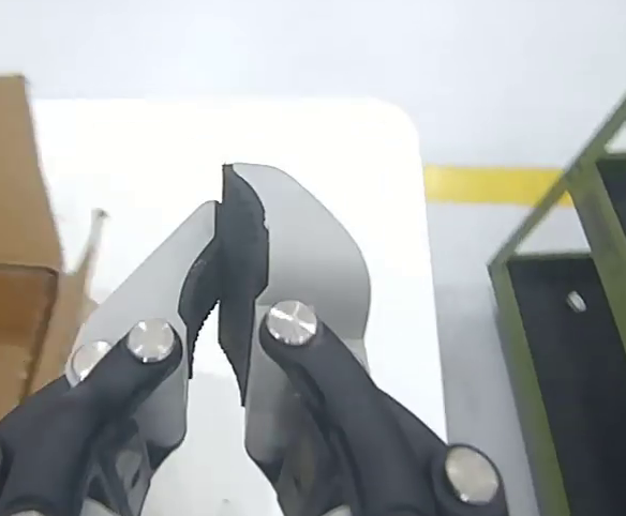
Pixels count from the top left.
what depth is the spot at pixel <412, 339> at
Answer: 45.2 centimeters
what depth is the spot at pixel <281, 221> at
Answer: 10.6 centimeters
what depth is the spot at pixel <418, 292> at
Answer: 46.8 centimeters
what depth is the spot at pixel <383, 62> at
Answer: 137.7 centimeters
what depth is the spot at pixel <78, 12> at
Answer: 142.0 centimeters
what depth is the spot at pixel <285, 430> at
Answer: 9.2 centimeters
